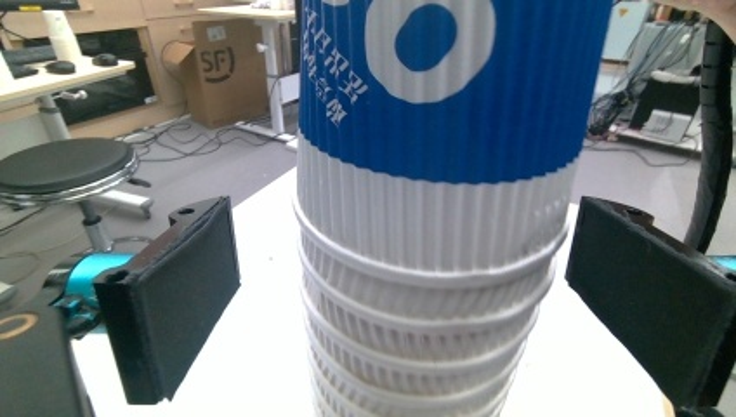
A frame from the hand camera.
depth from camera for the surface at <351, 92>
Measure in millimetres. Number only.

72

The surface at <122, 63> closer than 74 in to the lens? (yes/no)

yes

